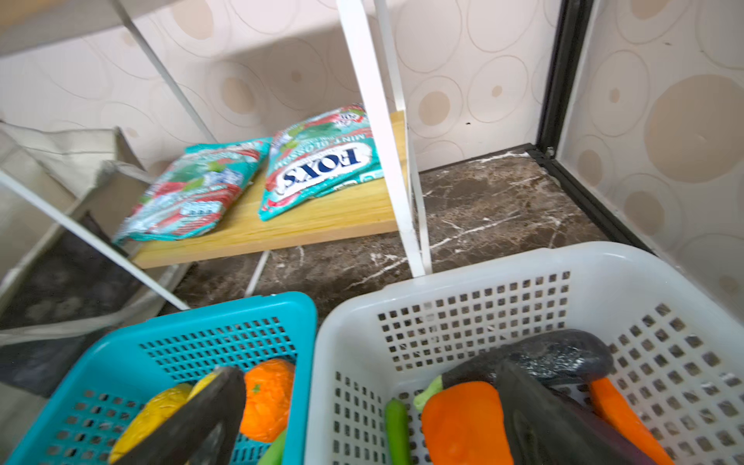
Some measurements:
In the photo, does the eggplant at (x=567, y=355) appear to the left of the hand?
nope
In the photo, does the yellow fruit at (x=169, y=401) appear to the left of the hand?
yep
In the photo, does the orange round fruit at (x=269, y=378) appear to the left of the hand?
yep
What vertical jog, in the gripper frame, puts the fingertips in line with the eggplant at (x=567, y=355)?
Down by 89mm.
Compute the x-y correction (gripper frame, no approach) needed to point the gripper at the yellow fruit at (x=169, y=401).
Left by 213mm; down by 188mm.
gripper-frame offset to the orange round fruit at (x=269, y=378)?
Left by 97mm; down by 147mm; forward by 104mm.
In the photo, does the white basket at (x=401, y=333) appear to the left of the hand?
nope
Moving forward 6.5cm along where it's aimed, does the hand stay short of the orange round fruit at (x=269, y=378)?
yep
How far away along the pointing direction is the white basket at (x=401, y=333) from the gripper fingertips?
Approximately 116mm.
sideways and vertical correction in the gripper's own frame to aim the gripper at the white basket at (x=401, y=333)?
Right by 30mm; down by 104mm.
